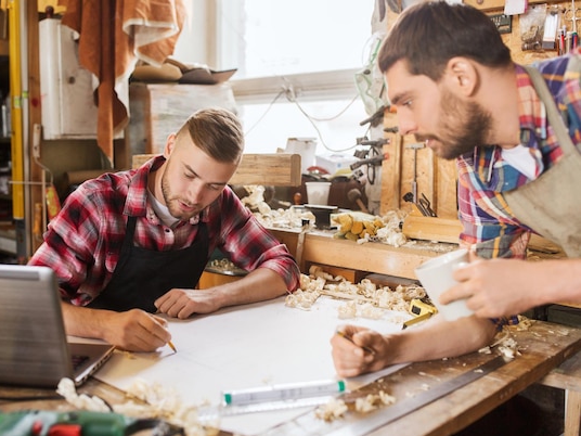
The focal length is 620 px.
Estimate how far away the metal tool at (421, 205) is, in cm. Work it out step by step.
Edges: (406, 193), (436, 216)
True size across the line of sight ~ 14.6 cm
Size in pixels = sqrt((436 - 406)**2 + (216 - 193)**2) = 38 px
Depth = focal length * true size / size in pixels = 620 * 14.6 / 38 = 238.2 cm
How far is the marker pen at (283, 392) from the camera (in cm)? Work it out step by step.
Edges: (223, 399), (345, 385)
True size across the line of sight ~ 22.5 cm
Size in pixels = sqrt((345 - 223)**2 + (399 - 385)**2) = 123 px
Depth = focal length * true size / size in pixels = 620 * 22.5 / 123 = 113.4 cm
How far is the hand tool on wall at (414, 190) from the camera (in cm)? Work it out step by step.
Edges: (416, 142), (409, 202)
True size across the line of sight ~ 24.0 cm
Size in pixels = sqrt((416 - 409)**2 + (202 - 142)**2) = 60 px
Depth = focal length * true size / size in pixels = 620 * 24.0 / 60 = 248.0 cm
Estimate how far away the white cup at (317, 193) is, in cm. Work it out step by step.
Edges: (304, 184), (330, 184)
True size across the line of sight ~ 11.6 cm
Size in pixels = 330 - 304 = 26 px
Depth = focal length * true size / size in pixels = 620 * 11.6 / 26 = 276.6 cm
